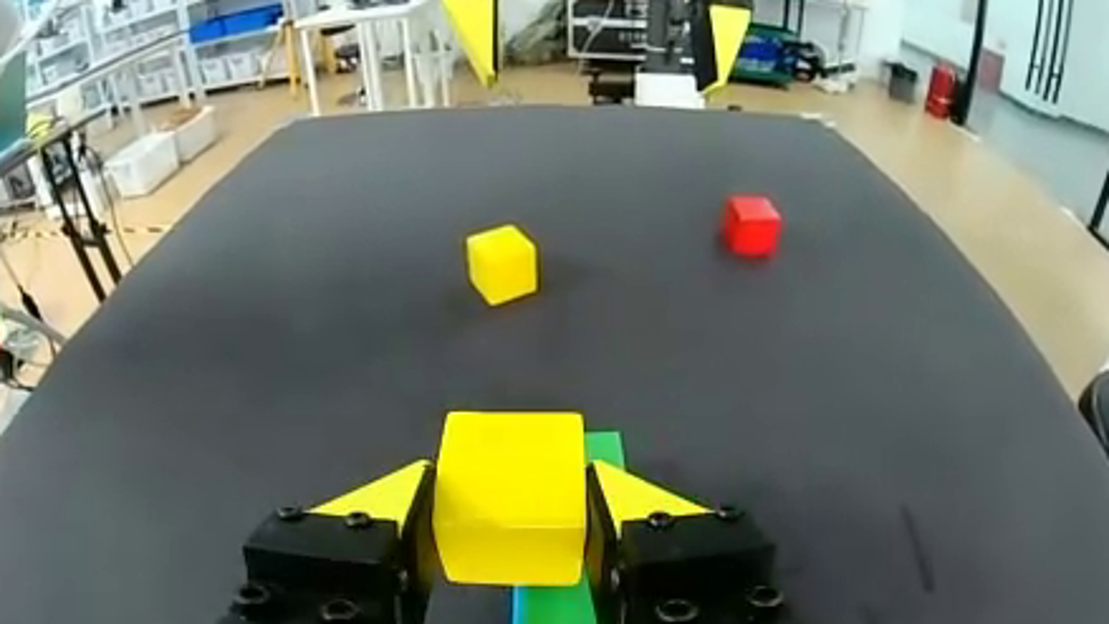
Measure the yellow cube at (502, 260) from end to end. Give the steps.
Physical size ~ 4.1 cm
Edges: (494, 231), (514, 299)
Size in pixels = sqrt((514 - 494)**2 + (299 - 231)**2) = 71 px
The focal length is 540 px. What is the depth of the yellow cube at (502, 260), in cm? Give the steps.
Distance = focal length * physical size / size in pixels = 540 * 4.1 / 71 = 31.2 cm
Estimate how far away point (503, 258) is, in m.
0.297
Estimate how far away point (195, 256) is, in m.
0.359
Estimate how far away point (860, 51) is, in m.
3.742
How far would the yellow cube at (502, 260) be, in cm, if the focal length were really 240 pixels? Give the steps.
Distance = focal length * physical size / size in pixels = 240 * 4.1 / 71 = 13.9 cm
